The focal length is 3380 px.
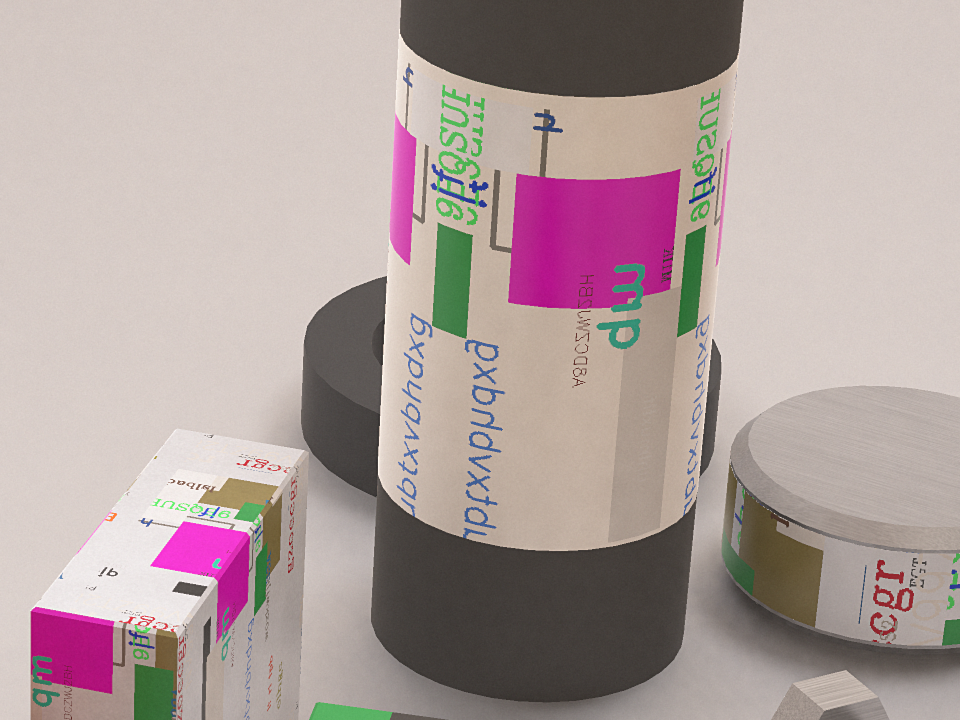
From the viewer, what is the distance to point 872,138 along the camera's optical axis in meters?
1.126

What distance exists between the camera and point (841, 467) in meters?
0.825

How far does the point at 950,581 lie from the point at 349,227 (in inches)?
11.47

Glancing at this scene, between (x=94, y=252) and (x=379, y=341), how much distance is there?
127 millimetres

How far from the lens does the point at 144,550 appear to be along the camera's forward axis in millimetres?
693

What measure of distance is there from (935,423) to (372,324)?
15.8 centimetres

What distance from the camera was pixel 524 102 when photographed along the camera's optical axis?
723mm

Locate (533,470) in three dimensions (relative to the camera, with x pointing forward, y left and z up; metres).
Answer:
(0.759, -0.012, -0.025)

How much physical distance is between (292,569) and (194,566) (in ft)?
0.184

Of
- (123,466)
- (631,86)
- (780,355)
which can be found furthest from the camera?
(780,355)

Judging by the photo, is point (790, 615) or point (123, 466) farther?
point (123, 466)

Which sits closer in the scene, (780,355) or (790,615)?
(790,615)

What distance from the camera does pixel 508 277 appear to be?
74.1cm

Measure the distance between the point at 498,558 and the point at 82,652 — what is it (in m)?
0.131

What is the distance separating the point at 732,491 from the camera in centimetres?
83.2

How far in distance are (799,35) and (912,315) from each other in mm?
242

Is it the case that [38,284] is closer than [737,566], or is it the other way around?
[737,566]

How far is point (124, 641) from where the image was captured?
0.666m

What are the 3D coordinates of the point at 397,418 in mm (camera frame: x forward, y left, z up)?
(776, 19, -13)

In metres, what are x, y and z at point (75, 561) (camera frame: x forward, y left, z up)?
(0.687, 0.082, -0.041)

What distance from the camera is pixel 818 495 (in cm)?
81.1

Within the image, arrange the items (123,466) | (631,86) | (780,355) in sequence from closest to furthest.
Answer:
(631,86) → (123,466) → (780,355)

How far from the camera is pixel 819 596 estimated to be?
0.810 meters
